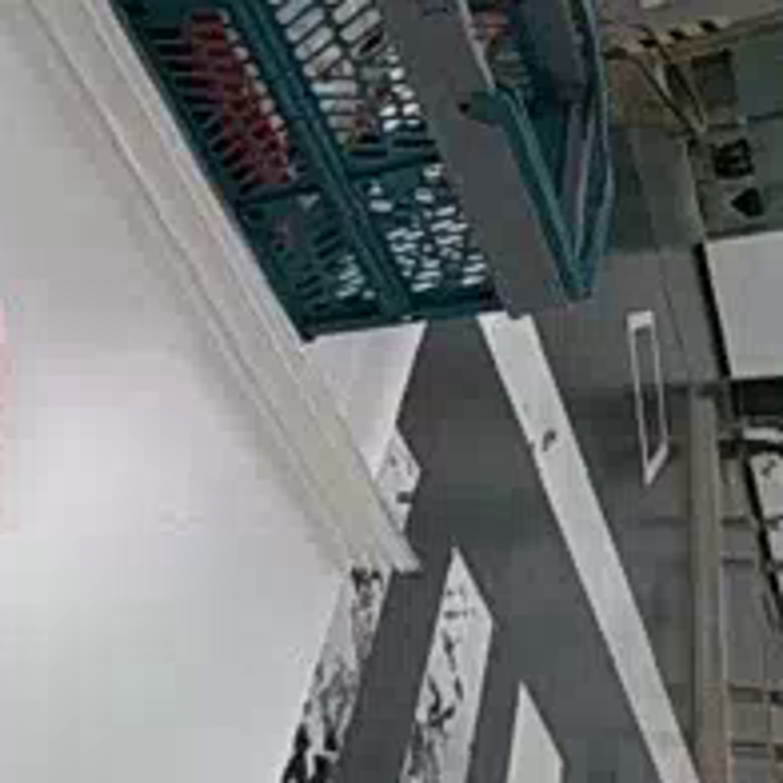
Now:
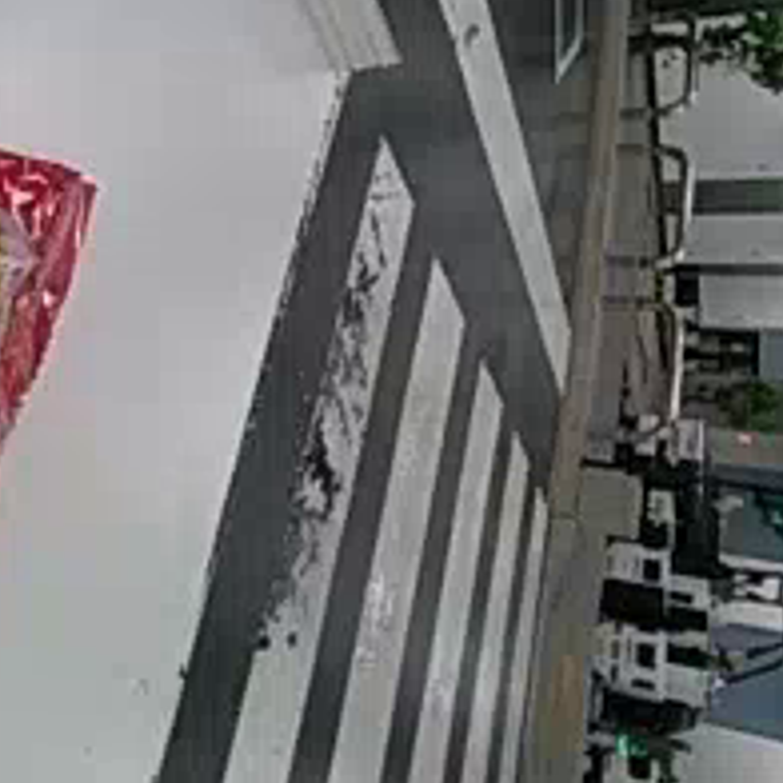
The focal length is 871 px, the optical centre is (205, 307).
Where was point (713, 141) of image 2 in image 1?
out of view
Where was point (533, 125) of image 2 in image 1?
[624, 527]
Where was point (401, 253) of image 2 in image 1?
[480, 682]
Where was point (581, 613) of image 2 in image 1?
out of view
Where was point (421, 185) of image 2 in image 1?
[501, 600]
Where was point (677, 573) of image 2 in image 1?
out of view
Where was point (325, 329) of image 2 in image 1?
[392, 772]
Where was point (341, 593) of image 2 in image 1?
out of view
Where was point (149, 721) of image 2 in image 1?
out of view
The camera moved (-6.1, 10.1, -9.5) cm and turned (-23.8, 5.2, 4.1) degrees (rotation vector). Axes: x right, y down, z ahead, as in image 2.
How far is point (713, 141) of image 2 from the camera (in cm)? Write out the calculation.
Match in image 1: out of view, so can't triangulate
Depth ≈ 1141.5 cm
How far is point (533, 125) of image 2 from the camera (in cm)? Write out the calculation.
Match in image 1: (624, 527)
Lens distortion: small
With the camera's turn undone = (624, 527) rotated by (23.8, -5.2, -4.1) degrees = (527, 132)
Shift in y = 132 - 125 = 7 px, too small to triangulate
Depth ≈ 498.8 cm
